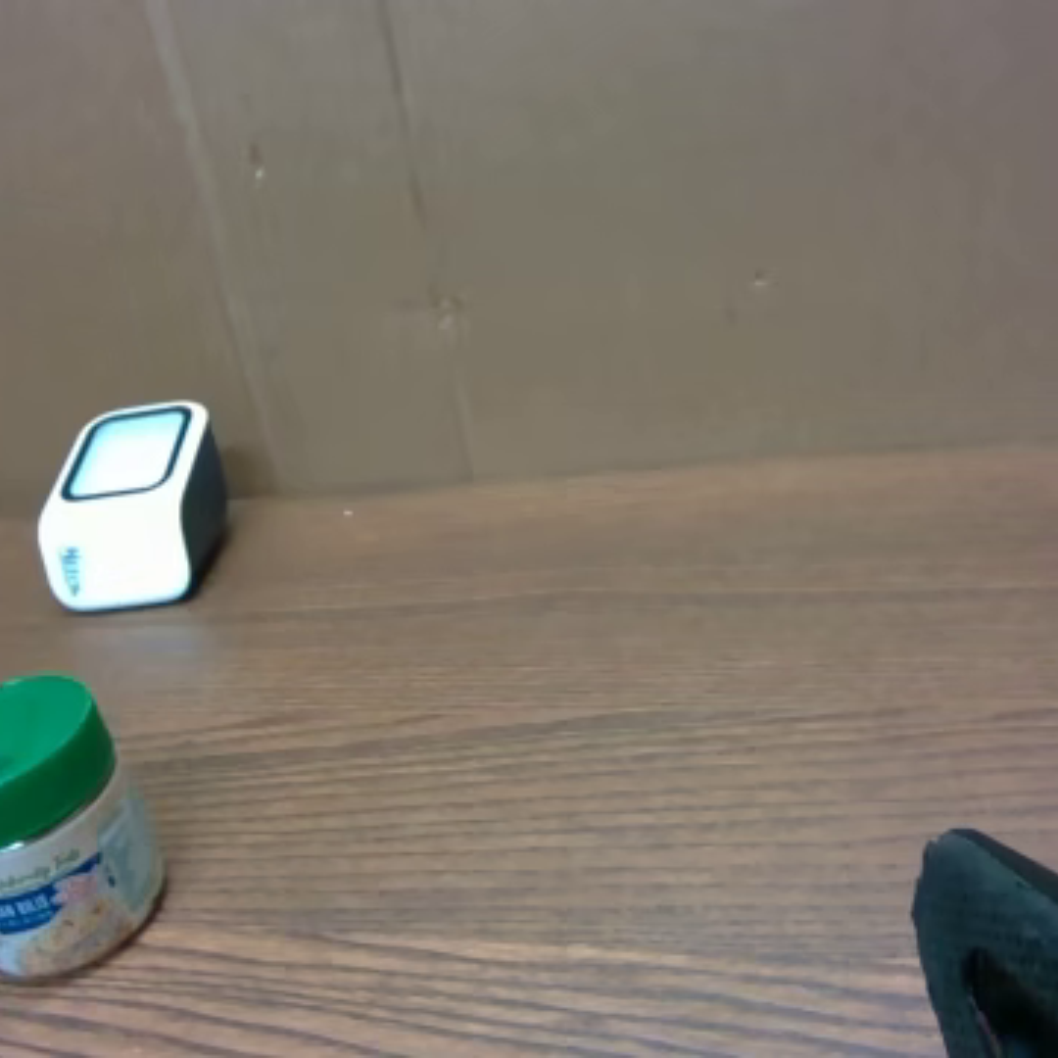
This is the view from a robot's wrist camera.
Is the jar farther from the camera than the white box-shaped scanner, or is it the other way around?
The white box-shaped scanner
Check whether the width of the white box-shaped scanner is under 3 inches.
No
